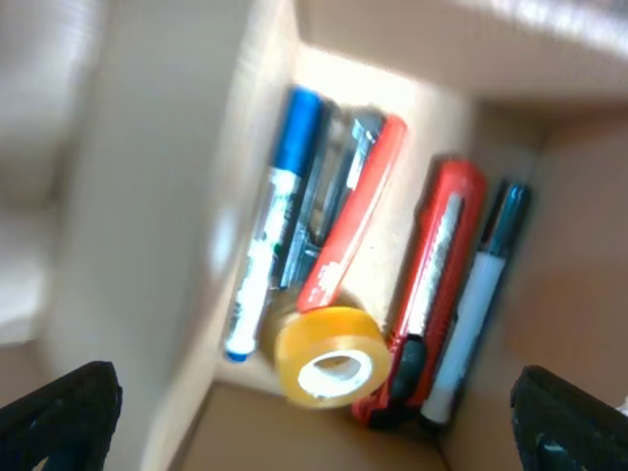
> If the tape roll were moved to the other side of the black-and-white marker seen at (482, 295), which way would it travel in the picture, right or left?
right
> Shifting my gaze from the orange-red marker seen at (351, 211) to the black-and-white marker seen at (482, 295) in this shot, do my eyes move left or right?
right
